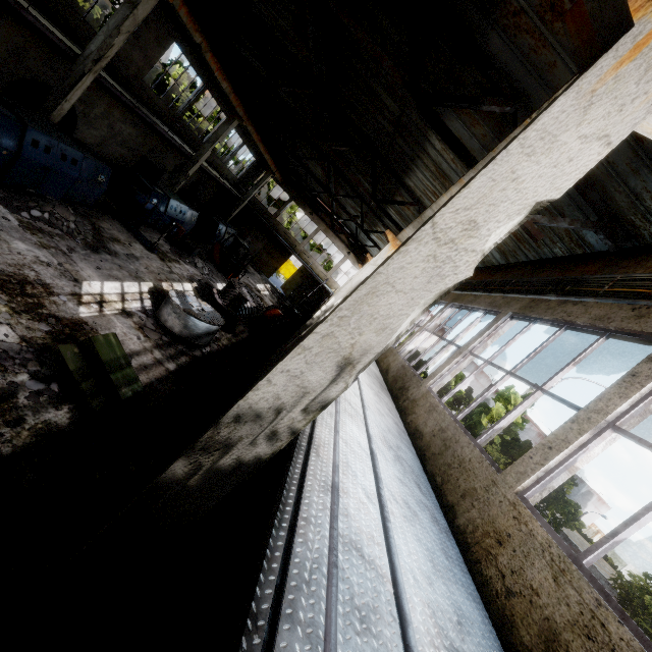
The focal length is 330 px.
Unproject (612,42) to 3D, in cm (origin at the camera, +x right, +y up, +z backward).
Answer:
(187, 185, -212)

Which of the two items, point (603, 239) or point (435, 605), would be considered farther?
point (603, 239)

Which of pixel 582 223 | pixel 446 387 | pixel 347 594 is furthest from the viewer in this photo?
pixel 446 387

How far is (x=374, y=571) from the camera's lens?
2.13 metres

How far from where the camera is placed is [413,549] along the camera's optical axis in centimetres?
283

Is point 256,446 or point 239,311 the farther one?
point 239,311

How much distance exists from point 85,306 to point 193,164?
1561cm

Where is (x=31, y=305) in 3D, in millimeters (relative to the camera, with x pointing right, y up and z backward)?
(-6442, 456, -7121)

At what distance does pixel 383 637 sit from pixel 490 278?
1058 cm

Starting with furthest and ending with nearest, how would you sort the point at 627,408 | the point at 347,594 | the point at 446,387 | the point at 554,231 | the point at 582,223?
1. the point at 446,387
2. the point at 554,231
3. the point at 582,223
4. the point at 627,408
5. the point at 347,594

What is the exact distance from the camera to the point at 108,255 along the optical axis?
11.5 meters

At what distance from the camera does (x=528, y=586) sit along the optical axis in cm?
299

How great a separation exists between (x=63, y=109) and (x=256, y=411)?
52.5 feet

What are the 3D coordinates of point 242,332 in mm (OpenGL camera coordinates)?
(-4171, -333, -16375)

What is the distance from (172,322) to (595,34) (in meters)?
10.8

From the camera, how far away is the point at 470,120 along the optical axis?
7.01 metres

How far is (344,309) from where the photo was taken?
2258 mm

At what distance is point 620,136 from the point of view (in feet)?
6.71

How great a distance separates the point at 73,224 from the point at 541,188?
1309 centimetres

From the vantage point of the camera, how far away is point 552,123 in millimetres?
2055

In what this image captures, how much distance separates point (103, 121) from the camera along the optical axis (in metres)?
17.2

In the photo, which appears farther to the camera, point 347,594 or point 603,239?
point 603,239

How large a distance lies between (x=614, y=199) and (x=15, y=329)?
11224 millimetres
